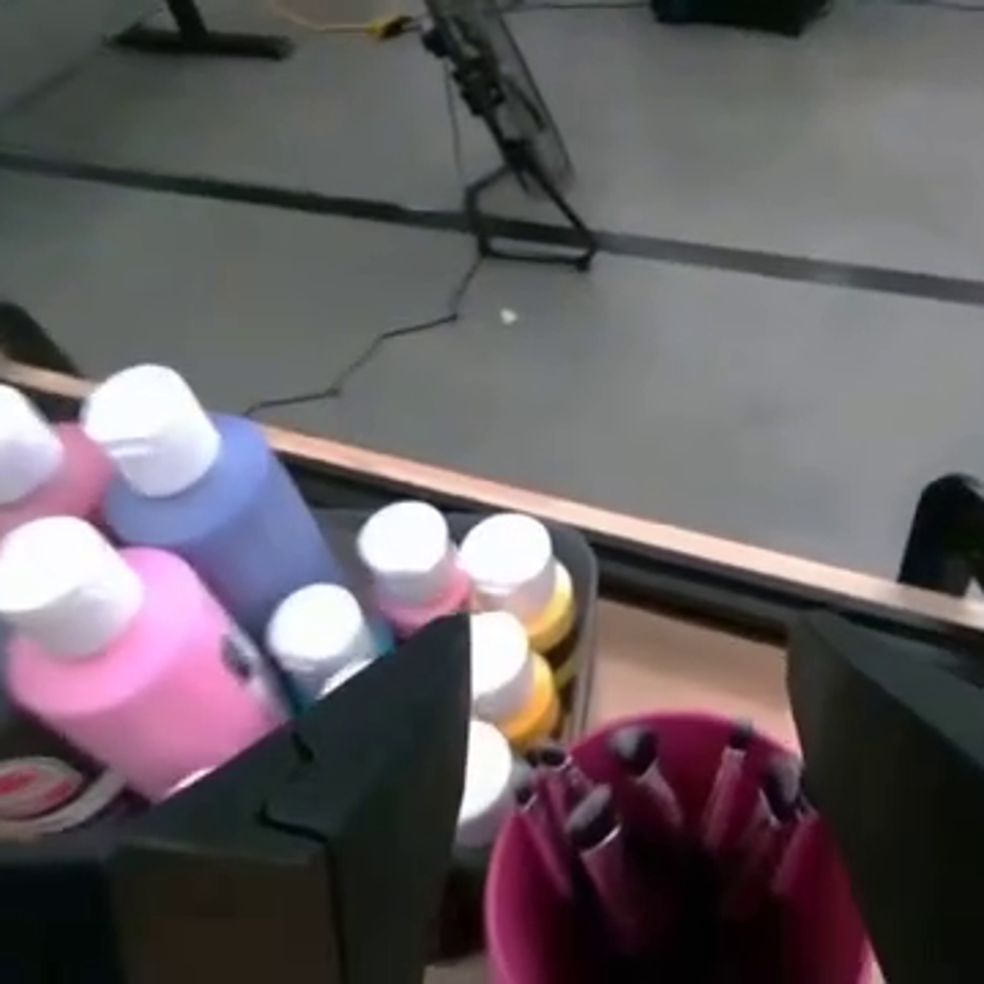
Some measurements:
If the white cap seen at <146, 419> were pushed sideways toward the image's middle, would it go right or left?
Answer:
Right.
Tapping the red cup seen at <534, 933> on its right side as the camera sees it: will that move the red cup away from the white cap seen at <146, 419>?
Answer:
No.
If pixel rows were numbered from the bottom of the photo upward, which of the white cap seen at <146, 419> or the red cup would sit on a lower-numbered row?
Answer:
The red cup.
